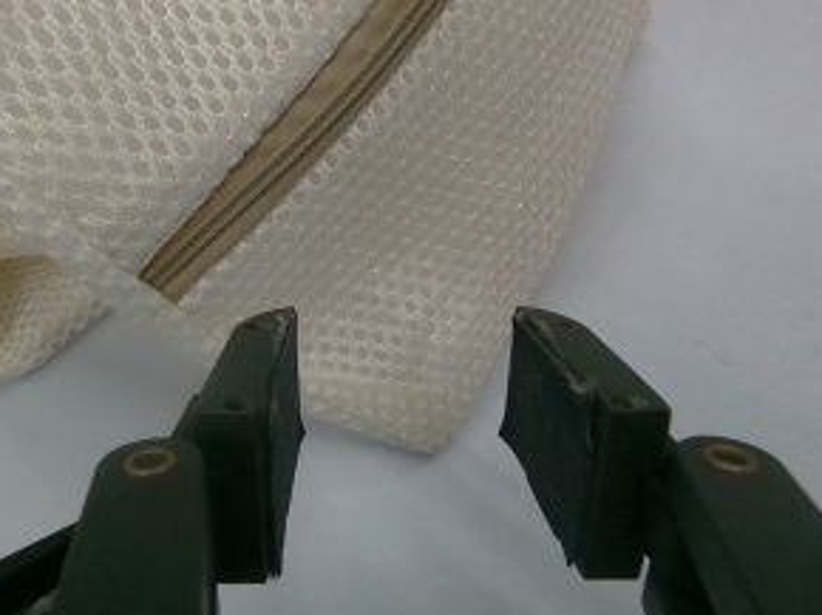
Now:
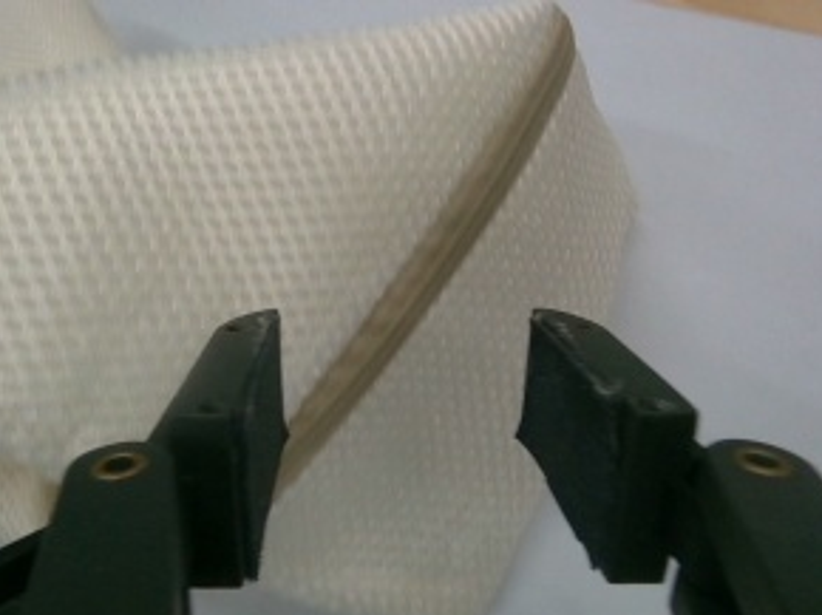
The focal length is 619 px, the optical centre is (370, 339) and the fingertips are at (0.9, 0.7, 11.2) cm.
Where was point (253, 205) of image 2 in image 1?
out of view
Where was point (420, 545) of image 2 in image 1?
[394, 333]
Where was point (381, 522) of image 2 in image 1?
[350, 302]
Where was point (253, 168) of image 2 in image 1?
out of view
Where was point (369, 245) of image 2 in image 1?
out of view
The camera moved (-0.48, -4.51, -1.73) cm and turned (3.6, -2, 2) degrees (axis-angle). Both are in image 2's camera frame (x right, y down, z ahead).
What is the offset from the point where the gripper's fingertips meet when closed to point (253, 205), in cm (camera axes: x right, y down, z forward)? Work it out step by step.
Match in image 1: out of view, so can't triangulate
Depth by eye: about 15.4 cm
Right of the camera = (x - centre x) * depth / focal length = (253 - 370) * 15.4 / 619 = -2.9 cm
Down from the camera = (y - centre y) * depth / focal length = (205 - 339) * 15.4 / 619 = -3.3 cm
Offset = (right, down, depth) - fingertips = (-2.9, -3.3, 15.4) - (0.9, 0.7, 11.2) = (-3.8, -4.0, 4.2) cm
If I closed now, would that point be between the fingertips? no
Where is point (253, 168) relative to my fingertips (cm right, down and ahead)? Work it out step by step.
Match in image 1: out of view, so can't triangulate
Depth by eye: about 15.5 cm
Right of the camera = (x - centre x) * depth / focal length = (253 - 370) * 15.5 / 619 = -2.9 cm
Down from the camera = (y - centre y) * depth / focal length = (168 - 339) * 15.5 / 619 = -4.3 cm
Offset = (right, down, depth) - fingertips = (-2.9, -4.3, 15.5) - (0.9, 0.7, 11.2) = (-3.8, -5.0, 4.3) cm
If I closed now, would that point be between the fingertips? no
